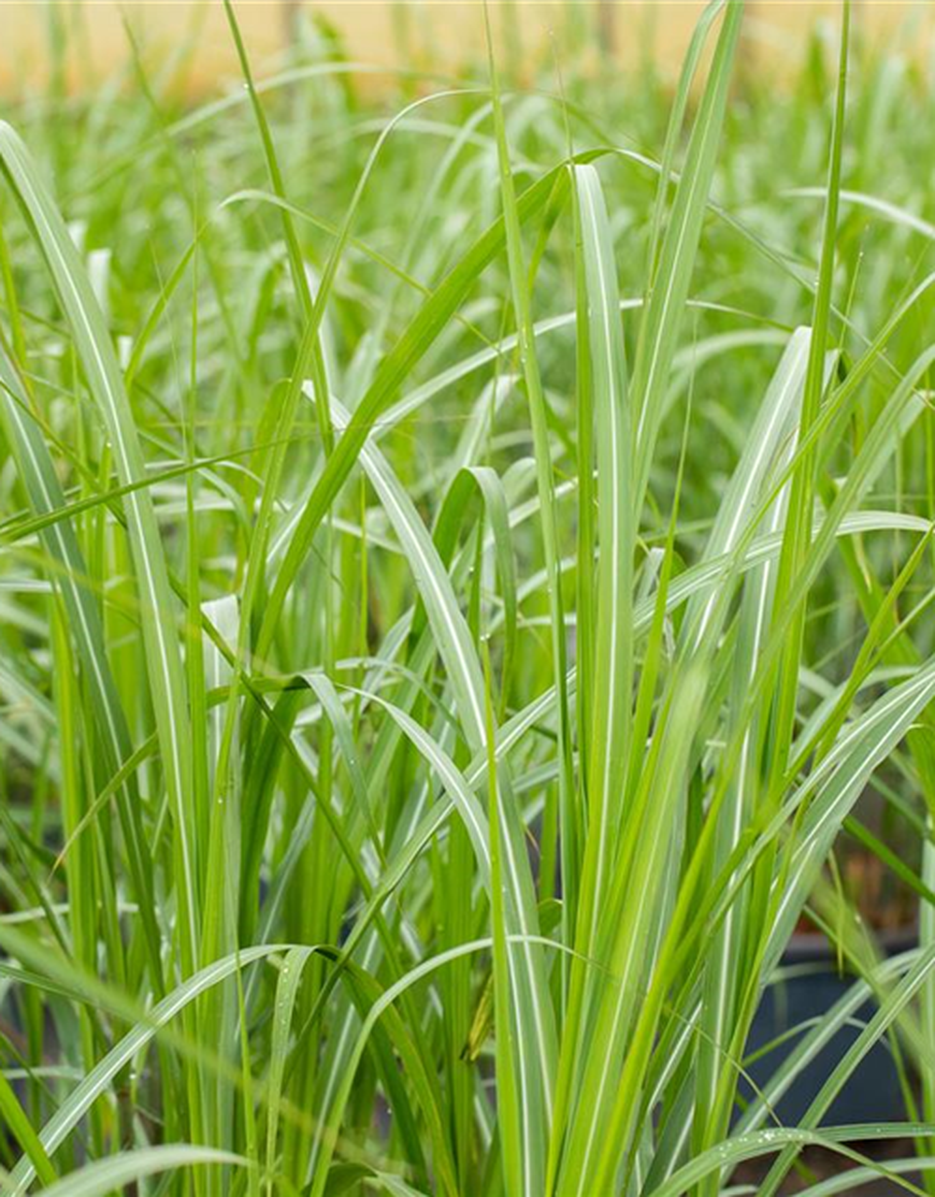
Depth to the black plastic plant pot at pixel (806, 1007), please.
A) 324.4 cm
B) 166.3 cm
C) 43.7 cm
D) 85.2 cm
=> B)
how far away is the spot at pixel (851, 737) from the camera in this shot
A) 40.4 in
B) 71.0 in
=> A)
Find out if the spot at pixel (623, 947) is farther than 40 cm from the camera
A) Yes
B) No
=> A)
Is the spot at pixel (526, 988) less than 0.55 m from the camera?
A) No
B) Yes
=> A)
